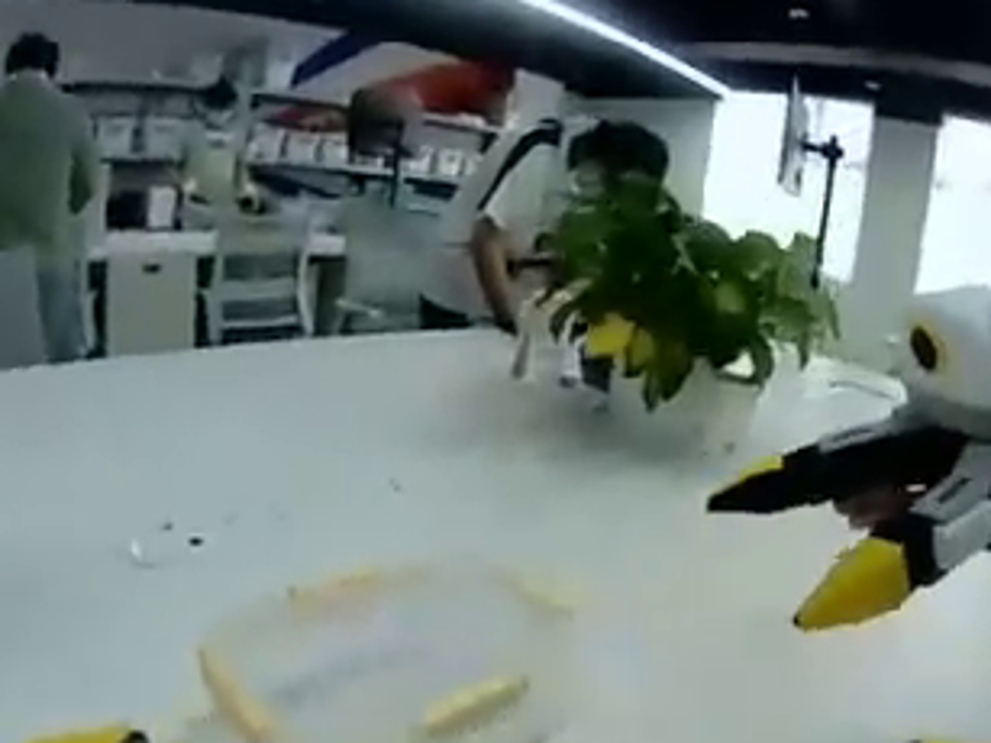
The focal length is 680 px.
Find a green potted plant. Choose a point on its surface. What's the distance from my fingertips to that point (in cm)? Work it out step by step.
Where the fingertips would meet: pixel (515, 695), depth: about 12.4 cm
Green potted plant: pixel (679, 298), depth: about 75.4 cm
Ahead = object depth - fingertip depth = 75.4 - 12.4 = 63.0 cm
Right of the fingertips: about 17.4 cm
Down from the fingertips: about -20.2 cm
Distance = sqrt(ahead^2 + right^2 + down^2) = sqrt(63.0^2 + 17.4^2 + (-20.2)^2) = 68.4 cm
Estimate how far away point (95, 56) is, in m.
3.974
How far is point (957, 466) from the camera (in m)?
0.273
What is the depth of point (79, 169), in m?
1.865
